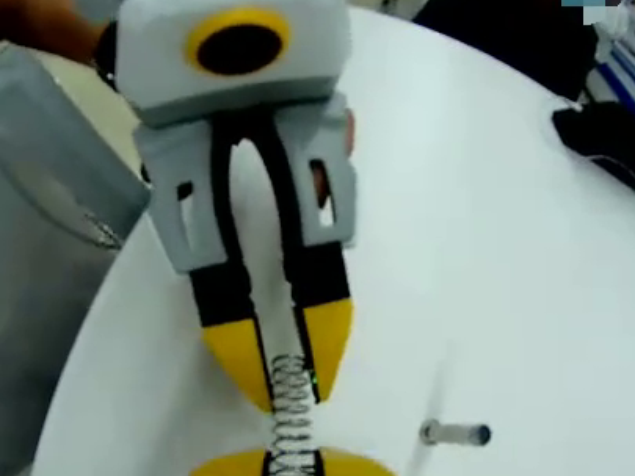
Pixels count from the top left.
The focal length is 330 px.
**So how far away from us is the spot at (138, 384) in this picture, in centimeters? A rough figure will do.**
16 cm.

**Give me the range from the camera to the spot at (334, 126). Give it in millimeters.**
120 mm.

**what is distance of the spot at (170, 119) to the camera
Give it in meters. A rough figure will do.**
0.10 m.

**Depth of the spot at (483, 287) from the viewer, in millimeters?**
225 mm.

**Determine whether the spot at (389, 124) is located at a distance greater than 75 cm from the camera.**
No.

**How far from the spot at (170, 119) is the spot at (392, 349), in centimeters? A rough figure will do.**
17 cm.

